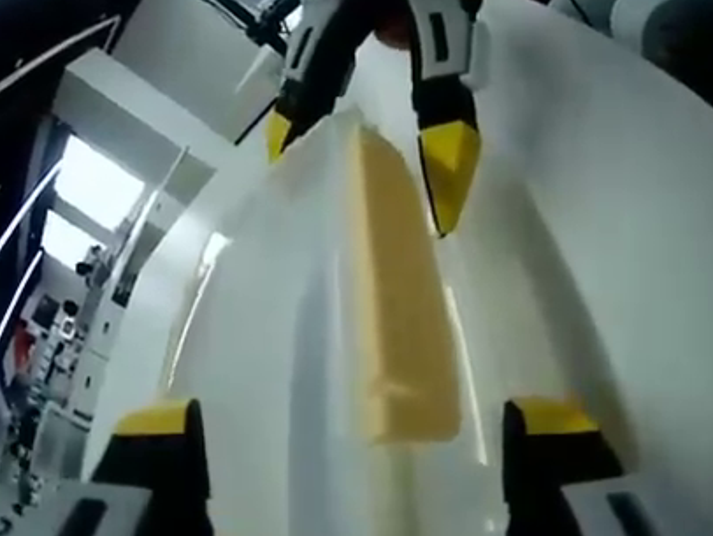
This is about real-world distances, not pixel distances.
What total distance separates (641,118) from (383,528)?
22.7 centimetres

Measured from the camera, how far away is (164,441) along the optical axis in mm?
75

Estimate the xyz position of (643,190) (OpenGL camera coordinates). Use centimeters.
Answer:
(12.6, 3.0, -12.3)

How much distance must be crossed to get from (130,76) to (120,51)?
80.9 centimetres

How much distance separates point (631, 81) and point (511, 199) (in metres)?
0.104

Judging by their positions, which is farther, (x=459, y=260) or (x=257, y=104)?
(x=257, y=104)

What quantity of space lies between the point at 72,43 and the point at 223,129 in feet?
7.705

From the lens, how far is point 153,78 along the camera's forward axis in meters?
3.784

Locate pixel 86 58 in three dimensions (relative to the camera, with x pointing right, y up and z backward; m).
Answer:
(-3.005, 2.239, -2.797)

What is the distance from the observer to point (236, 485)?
21.6 centimetres

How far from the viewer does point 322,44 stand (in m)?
0.177

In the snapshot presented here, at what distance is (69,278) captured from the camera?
5.000 meters

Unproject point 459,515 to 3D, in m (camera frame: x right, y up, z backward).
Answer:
(0.039, -0.096, -0.115)

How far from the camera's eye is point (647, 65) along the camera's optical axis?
140 mm

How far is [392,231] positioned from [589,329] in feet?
0.283

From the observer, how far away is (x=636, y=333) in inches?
4.15

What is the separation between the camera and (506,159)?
7.58 inches

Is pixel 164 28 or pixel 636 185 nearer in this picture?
pixel 636 185

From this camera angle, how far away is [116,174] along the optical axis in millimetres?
4214

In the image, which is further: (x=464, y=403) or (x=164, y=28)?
(x=164, y=28)

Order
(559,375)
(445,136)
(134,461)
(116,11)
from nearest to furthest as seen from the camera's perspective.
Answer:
(134,461), (559,375), (445,136), (116,11)

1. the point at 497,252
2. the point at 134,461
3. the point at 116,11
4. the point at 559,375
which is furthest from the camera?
the point at 116,11

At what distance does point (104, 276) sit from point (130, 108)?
1938 millimetres
